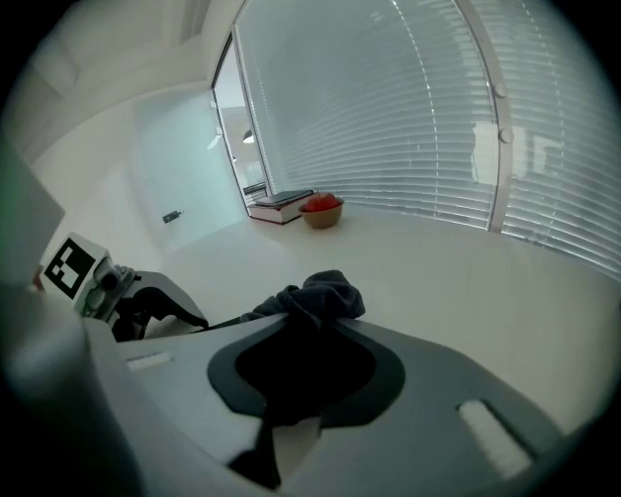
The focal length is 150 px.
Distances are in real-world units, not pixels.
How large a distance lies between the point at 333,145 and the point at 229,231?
51.6cm

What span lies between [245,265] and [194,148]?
6.240 feet

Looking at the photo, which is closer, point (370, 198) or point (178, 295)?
point (178, 295)

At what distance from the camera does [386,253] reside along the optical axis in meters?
0.224

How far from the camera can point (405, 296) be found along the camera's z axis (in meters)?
0.148

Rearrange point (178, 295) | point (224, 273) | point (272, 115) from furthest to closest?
point (272, 115), point (224, 273), point (178, 295)

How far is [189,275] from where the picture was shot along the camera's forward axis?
0.291 m

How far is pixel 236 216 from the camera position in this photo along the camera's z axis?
1.774 meters

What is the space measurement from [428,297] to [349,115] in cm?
55.7

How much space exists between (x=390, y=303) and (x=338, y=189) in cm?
53.4

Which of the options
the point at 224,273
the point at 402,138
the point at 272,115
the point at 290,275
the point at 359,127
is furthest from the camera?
the point at 272,115

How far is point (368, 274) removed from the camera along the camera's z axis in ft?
0.632

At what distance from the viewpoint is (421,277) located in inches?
6.44

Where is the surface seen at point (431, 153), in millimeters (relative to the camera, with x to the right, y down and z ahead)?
(316, -245, 283)

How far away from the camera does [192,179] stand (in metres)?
1.329

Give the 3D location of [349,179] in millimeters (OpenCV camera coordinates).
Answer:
(147, -258, 520)

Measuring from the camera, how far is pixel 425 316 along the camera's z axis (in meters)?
0.120

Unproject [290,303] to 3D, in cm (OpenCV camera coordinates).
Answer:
(-1.3, 3.5, 9.3)

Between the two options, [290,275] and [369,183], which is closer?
[290,275]

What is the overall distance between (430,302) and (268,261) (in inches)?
10.03

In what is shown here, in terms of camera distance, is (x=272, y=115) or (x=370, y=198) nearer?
(x=370, y=198)

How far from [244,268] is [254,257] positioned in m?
0.036

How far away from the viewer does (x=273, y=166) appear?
2.850 ft
